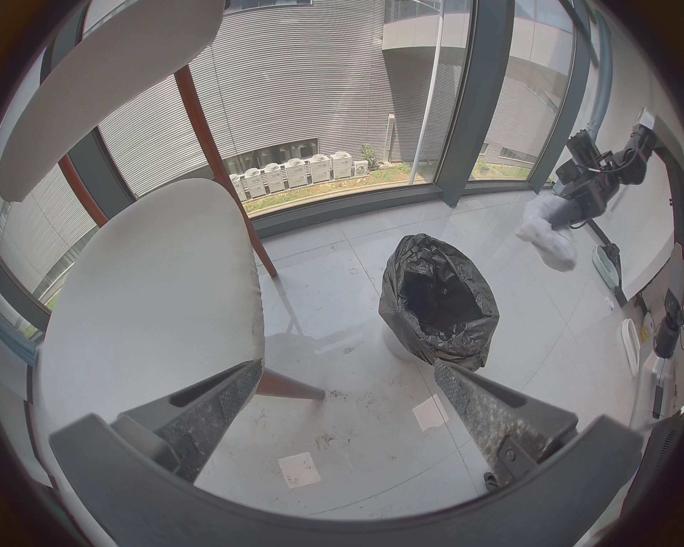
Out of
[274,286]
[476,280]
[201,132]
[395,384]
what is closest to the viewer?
[201,132]

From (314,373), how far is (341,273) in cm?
33.3

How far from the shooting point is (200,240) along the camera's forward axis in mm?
143

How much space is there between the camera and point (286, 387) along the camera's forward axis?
0.205 meters

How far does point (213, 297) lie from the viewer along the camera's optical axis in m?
0.114

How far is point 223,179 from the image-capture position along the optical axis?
1.009ft

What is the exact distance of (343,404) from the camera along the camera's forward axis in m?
0.414

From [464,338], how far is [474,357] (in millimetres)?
46

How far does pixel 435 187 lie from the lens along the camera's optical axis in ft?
2.966

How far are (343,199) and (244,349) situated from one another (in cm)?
80.5

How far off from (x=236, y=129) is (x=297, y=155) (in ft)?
0.768

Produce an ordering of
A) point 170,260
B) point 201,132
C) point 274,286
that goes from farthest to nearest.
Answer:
point 274,286, point 201,132, point 170,260

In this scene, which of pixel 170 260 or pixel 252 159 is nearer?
pixel 170 260

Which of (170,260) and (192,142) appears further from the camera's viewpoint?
(192,142)

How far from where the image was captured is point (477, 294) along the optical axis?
0.308m

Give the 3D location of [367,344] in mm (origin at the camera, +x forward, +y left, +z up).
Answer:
(508, -76, -199)

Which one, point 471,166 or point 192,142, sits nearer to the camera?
point 192,142

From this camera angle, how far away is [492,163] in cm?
96.1

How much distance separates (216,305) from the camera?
0.363ft

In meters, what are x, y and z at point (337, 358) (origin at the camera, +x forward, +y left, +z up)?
(0.484, 0.011, -0.233)

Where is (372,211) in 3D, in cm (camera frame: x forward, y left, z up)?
(84.3, -14.6, 29.8)

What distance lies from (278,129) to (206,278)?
633mm

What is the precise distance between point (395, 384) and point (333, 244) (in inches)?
20.74
